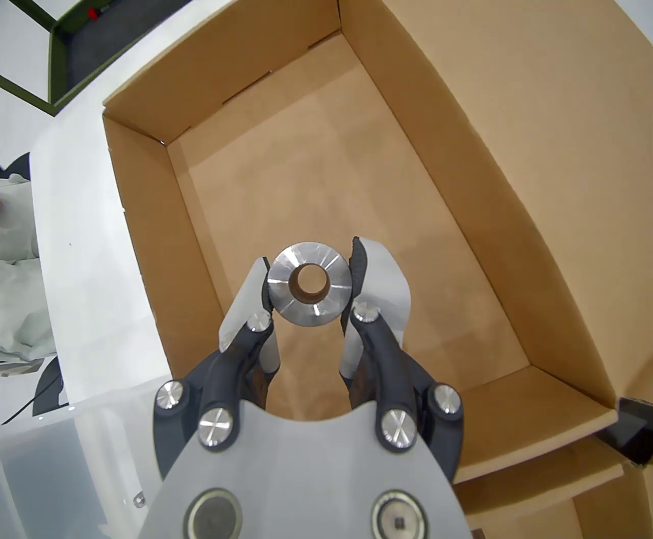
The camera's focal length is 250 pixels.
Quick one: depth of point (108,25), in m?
0.583 m.
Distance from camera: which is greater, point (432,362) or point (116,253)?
Point (116,253).
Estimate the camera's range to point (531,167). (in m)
0.110 m.
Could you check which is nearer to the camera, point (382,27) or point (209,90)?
Point (382,27).
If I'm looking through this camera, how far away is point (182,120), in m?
0.231 m.
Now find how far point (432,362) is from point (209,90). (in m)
0.291 m.
